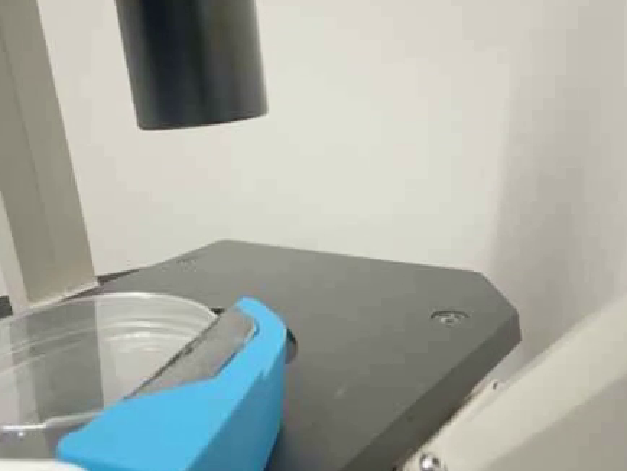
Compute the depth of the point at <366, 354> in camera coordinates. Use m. Roughly 0.178 m.
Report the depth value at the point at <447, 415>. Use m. Roughly 0.166 m.
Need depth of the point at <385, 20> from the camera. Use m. Roughly 0.636 m.
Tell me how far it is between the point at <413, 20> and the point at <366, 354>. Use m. Roughly 0.517 m.
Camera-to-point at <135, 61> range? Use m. Roughly 0.183 m.
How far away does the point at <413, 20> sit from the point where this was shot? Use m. Roughly 0.628 m.
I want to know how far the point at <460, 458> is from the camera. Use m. Roughly 0.147 m.
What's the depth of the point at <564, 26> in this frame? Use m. Roughly 0.593 m.
